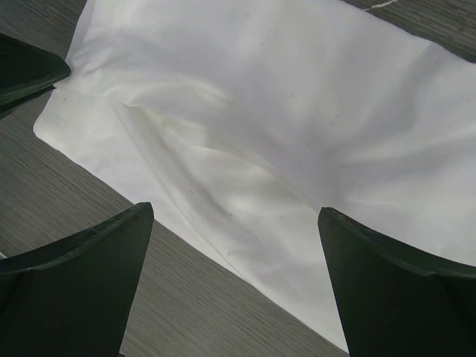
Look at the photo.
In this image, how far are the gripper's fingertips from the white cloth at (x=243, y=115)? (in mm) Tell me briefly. 80 millimetres in a straight line.
